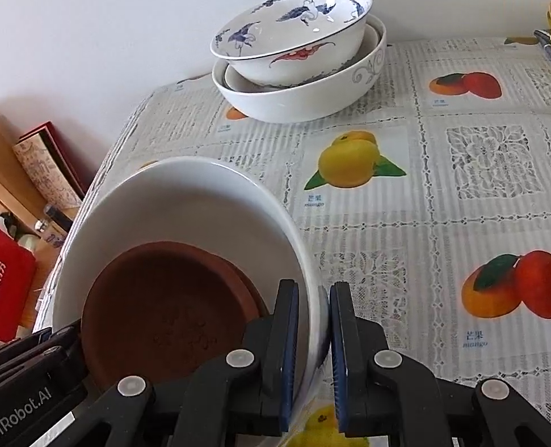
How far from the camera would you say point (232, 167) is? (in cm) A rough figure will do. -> I'd say 13 cm.
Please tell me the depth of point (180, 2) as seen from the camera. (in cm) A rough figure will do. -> It's about 42 cm away.
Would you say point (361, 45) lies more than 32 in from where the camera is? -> no
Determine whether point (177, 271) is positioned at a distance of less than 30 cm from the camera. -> yes
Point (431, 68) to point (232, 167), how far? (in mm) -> Roughly 344 mm.
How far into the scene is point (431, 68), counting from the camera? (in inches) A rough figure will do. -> I'd estimate 14 in.
